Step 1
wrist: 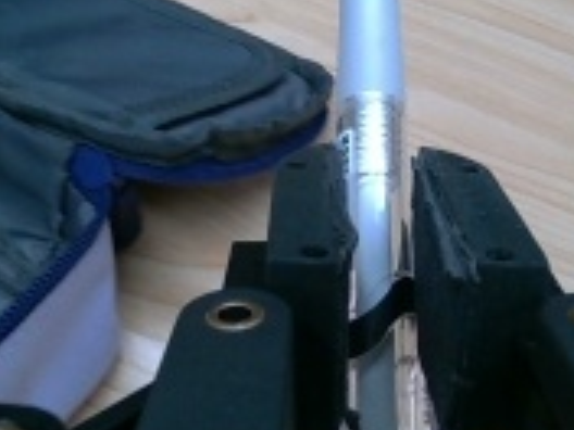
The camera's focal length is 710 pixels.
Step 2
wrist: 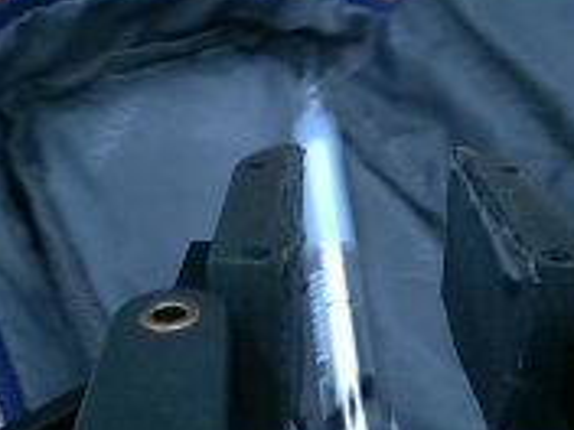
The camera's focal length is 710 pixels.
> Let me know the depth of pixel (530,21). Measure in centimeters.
Pixel (530,21) sits about 20.3 centimetres away.
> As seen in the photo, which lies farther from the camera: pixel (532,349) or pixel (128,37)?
Pixel (128,37) sits farther back.
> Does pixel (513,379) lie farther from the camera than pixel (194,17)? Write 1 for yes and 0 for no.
0
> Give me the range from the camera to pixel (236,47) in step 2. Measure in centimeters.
About 21.6 centimetres from the camera.
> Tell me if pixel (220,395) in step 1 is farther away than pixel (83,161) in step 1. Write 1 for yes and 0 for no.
0
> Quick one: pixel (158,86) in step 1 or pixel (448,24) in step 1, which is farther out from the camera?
Farther: pixel (448,24) in step 1
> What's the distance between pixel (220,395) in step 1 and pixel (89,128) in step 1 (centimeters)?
13.1 centimetres
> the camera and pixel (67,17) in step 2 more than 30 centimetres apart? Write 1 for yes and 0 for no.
0
